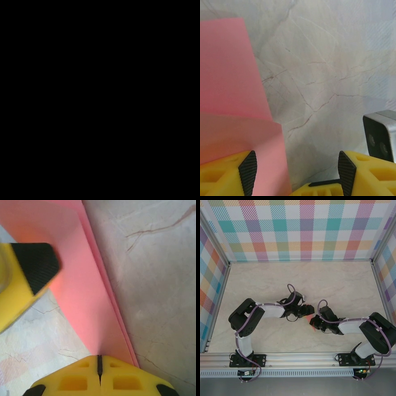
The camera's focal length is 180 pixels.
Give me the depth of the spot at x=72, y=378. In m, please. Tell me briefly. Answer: It's about 0.069 meters away.
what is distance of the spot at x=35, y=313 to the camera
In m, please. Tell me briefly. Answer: Its depth is about 0.142 meters.
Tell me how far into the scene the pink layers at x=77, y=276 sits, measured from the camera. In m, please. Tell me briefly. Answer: About 0.088 meters.
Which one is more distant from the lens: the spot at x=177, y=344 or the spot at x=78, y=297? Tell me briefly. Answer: the spot at x=78, y=297
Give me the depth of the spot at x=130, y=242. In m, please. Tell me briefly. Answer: 0.067 meters from the camera.
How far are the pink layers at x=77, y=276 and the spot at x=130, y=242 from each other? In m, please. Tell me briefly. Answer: Around 0.032 meters.
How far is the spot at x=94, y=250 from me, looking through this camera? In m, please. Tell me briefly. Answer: Close to 0.078 meters.
